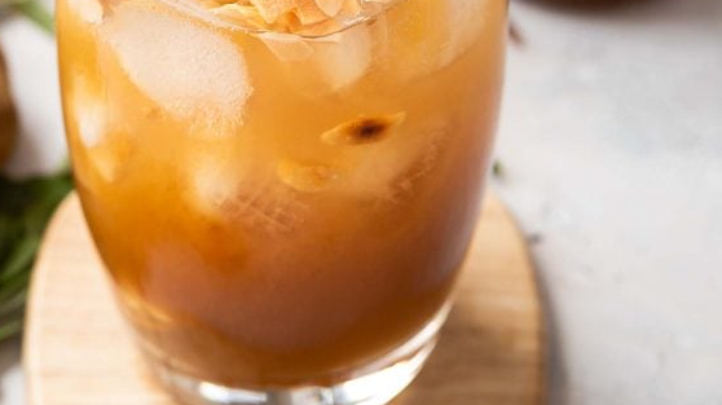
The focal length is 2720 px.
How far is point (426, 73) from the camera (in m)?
0.48
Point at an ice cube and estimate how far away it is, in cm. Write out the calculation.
Location: (181, 65)
Endpoints: (115, 12), (242, 115)
Span in pixels = √((242 - 115)² + (115 - 12)²) = 164 px
True span ≈ 2.8 cm
Depth = focal length × true span / span in pixels = 2720 × 2.8 / 164 = 46.4 cm
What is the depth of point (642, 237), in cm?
58.2
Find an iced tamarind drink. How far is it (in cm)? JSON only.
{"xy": [276, 57], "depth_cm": 46.4}
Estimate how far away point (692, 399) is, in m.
0.55
